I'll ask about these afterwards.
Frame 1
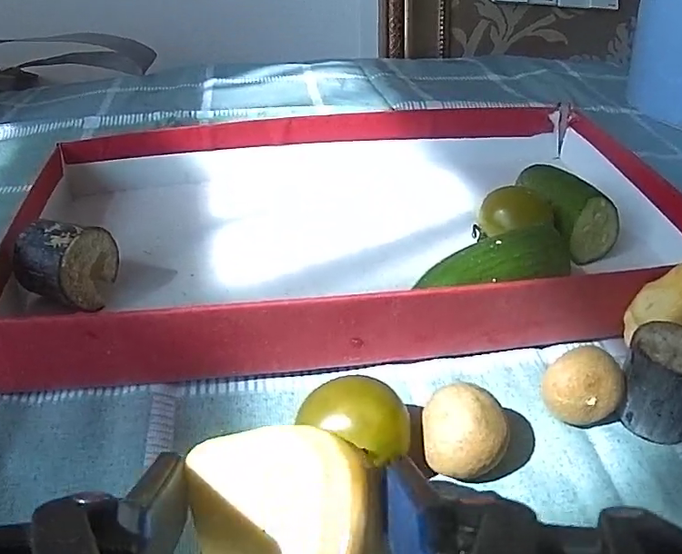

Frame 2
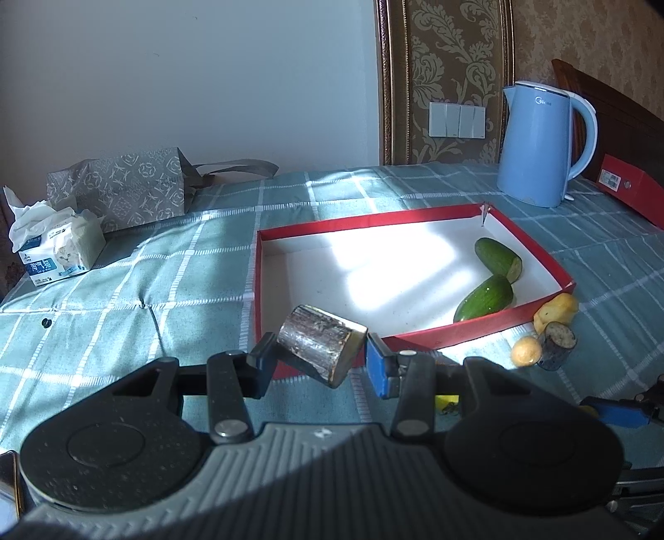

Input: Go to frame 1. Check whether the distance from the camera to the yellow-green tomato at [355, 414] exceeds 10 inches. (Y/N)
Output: N.
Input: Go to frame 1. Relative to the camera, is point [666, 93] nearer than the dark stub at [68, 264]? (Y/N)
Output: N.
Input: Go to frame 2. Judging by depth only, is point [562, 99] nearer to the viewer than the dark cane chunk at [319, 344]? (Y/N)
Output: N.
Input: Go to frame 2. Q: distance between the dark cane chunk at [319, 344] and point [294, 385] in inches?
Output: Looks like 4.3 inches.
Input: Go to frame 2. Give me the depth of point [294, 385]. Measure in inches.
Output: I'd estimate 8.7 inches.
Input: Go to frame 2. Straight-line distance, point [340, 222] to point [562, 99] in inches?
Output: They're about 18.8 inches apart.
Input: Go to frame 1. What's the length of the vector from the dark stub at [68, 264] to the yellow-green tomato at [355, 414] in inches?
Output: About 5.4 inches apart.
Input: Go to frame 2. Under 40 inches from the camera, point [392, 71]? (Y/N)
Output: Y.
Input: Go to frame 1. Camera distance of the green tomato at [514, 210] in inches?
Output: It's roughly 11.7 inches from the lens.
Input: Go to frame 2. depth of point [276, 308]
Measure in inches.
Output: Roughly 11.5 inches from the viewpoint.
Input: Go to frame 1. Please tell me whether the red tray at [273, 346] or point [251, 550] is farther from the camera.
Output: That would be the red tray at [273, 346].
